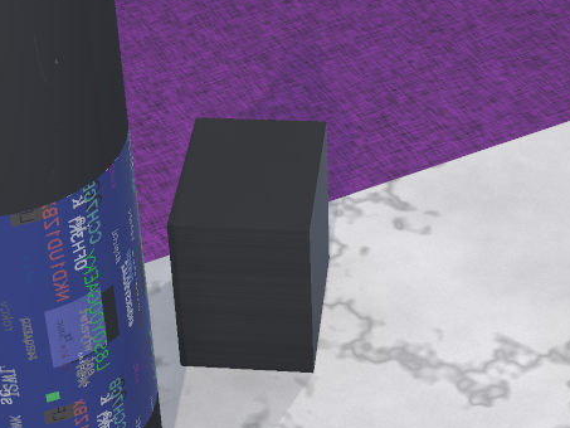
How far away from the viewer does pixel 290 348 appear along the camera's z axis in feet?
2.09

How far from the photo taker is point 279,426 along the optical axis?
621 mm

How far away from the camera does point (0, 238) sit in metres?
0.48

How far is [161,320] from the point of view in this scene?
26.50 inches

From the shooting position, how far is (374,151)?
208.3cm

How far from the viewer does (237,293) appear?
2.044 ft

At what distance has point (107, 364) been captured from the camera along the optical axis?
0.53 metres

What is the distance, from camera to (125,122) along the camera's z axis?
0.50m

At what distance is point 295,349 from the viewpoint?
63.7 centimetres
